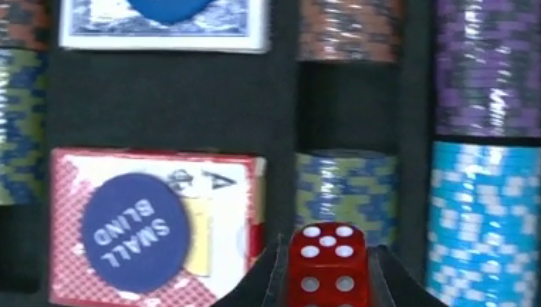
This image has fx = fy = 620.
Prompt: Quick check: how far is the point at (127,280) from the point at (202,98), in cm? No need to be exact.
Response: 8

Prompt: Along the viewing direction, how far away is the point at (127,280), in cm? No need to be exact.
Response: 26

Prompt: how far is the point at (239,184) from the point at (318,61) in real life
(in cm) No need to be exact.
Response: 6

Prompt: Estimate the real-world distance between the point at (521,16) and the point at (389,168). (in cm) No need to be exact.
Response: 7

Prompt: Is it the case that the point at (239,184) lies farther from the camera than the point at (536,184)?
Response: yes

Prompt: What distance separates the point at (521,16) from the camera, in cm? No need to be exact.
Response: 20

